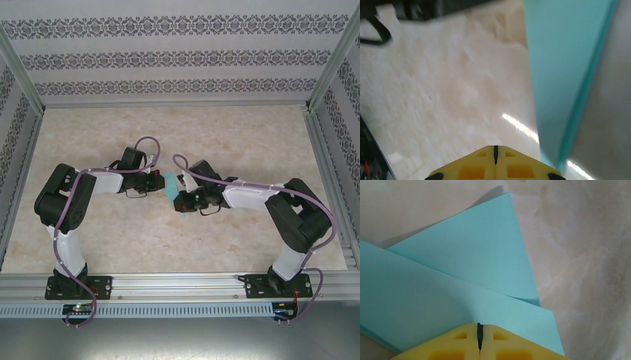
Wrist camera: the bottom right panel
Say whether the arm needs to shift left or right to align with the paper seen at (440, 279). left
